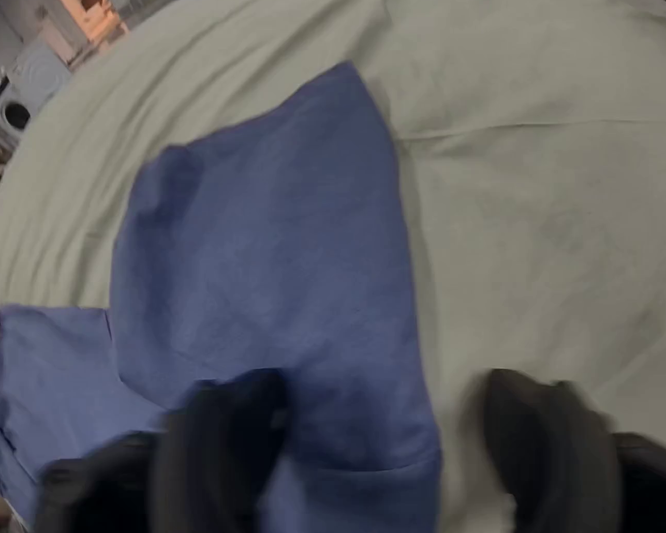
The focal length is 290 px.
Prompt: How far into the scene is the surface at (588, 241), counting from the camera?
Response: 101 millimetres.

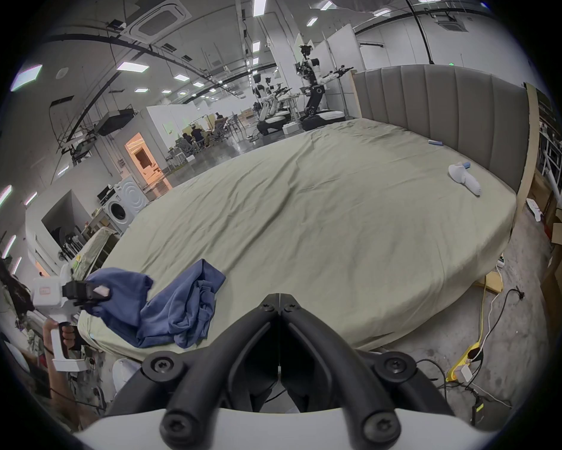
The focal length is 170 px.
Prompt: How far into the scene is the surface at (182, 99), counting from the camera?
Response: 5622 millimetres.

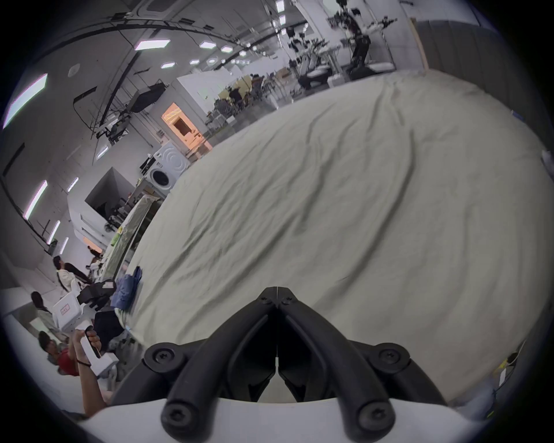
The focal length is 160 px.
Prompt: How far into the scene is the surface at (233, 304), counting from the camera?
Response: 219 millimetres.

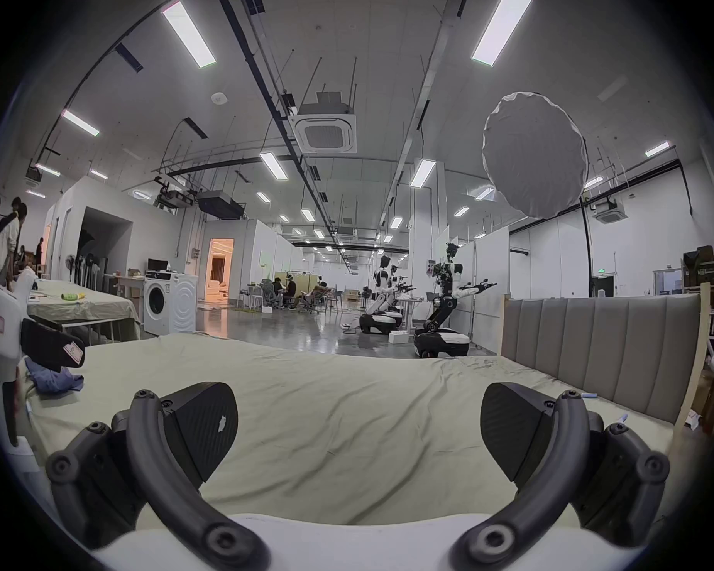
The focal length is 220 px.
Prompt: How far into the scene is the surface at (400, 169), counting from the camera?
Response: 5470 millimetres.

